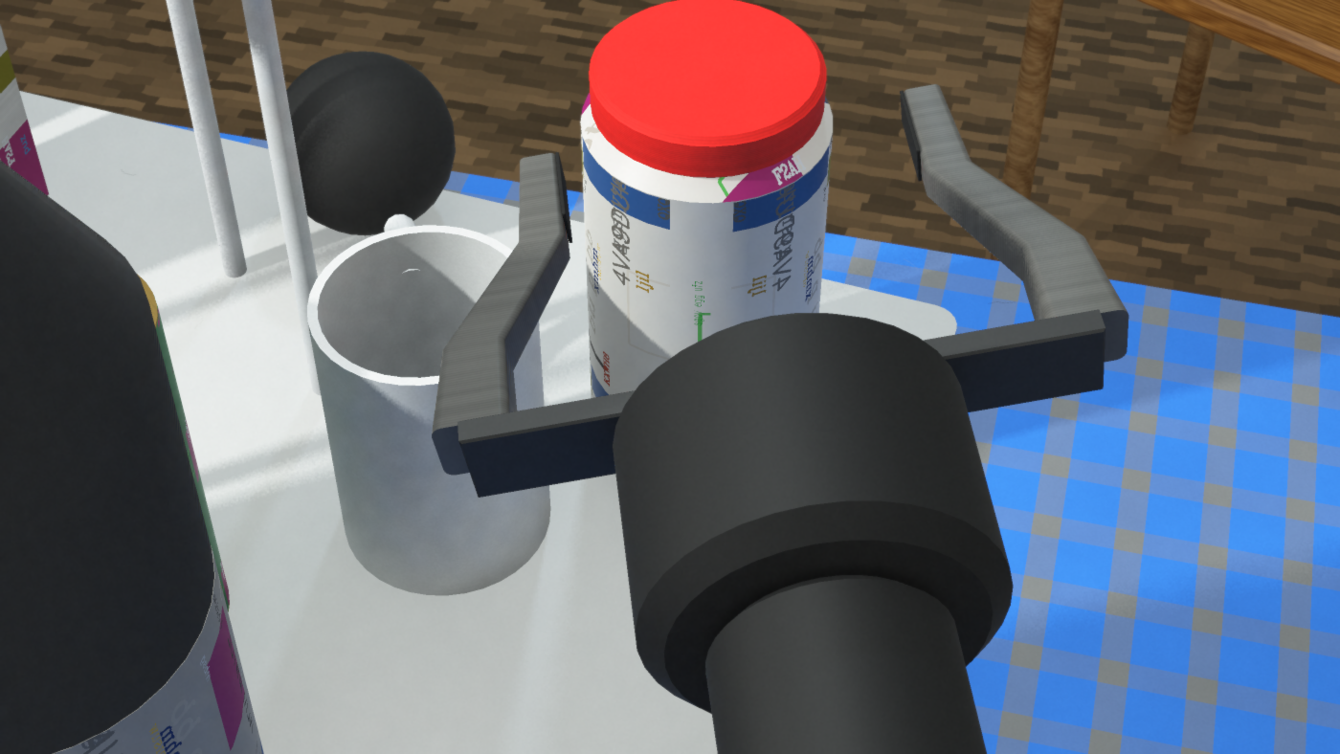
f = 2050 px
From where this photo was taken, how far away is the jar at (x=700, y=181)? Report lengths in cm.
57.6 cm
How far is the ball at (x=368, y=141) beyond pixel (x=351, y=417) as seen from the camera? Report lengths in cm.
11.9 cm
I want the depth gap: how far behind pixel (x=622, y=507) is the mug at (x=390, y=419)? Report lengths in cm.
19.6 cm
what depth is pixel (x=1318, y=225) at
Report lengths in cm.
213.1 cm
